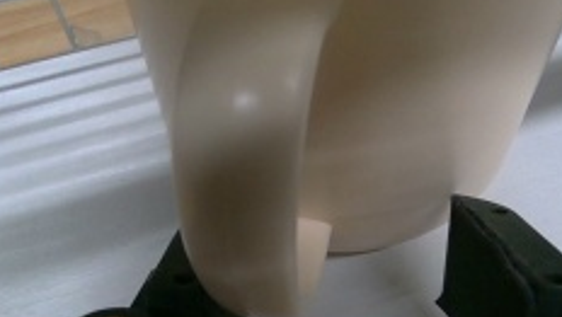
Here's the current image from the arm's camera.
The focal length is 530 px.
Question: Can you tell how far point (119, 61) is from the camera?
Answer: 16.3cm

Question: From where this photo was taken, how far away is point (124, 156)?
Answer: 14.2cm

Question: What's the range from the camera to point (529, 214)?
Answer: 12.6cm

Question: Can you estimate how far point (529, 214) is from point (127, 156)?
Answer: 10.4cm

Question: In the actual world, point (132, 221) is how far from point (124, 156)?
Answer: 2.0cm

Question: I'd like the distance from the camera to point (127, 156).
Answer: 14.2cm

